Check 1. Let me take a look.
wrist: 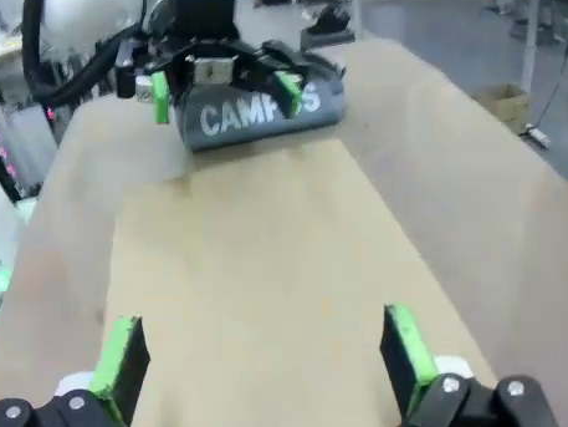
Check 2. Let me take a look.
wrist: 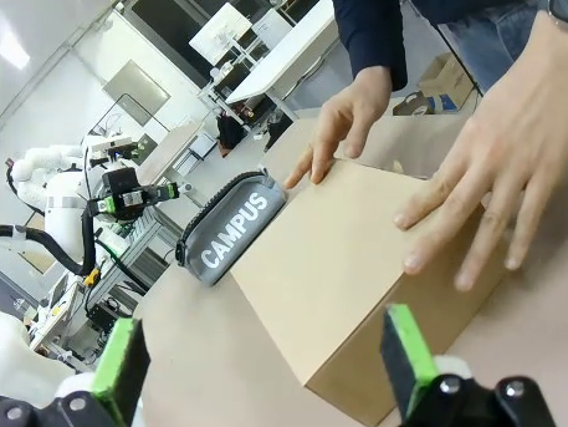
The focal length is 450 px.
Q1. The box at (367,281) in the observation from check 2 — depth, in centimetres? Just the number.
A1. 32.8

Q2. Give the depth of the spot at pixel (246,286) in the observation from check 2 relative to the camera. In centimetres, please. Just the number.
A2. 46.3

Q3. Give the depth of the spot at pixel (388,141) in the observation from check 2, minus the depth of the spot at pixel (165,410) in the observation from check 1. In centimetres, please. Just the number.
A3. 45.2

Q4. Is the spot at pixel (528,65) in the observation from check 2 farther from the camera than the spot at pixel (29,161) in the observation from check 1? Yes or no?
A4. No.

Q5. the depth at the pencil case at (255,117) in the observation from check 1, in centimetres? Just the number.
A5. 53.8

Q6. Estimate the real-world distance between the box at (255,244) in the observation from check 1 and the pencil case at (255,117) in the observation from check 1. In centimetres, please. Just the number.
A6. 29.6

